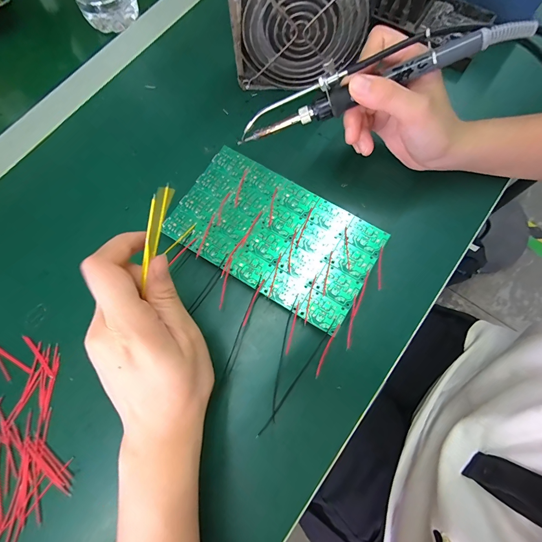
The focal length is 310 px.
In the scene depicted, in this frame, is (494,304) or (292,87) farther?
(494,304)

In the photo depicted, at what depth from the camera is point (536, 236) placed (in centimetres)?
109.6

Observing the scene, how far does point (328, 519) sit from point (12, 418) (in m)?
0.317

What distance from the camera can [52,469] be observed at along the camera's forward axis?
0.230 m

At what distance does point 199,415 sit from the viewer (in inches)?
7.64

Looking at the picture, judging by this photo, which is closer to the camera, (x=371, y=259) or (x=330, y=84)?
(x=330, y=84)

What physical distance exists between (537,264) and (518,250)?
0.082 metres

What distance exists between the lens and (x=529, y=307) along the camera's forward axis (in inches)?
40.21

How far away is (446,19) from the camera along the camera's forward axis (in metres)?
0.348

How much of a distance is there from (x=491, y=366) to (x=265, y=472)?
0.741ft

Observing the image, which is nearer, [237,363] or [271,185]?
[237,363]

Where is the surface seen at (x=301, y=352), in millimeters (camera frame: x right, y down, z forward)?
(25, 69, 260)

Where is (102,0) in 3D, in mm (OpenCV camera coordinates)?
(-191, -306, 348)

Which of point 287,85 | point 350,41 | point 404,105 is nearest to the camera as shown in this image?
point 404,105

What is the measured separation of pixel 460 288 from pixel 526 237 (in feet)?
1.051

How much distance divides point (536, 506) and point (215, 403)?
21.1 centimetres

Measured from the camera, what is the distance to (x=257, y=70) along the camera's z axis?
0.304 m

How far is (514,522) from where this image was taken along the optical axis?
18.9cm

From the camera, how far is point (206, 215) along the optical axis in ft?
0.900

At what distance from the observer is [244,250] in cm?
26.5

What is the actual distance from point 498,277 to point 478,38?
1056 mm

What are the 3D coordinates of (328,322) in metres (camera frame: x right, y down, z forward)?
(0.046, 0.041, 0.247)

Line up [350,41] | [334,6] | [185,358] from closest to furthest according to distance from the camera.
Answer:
1. [185,358]
2. [334,6]
3. [350,41]
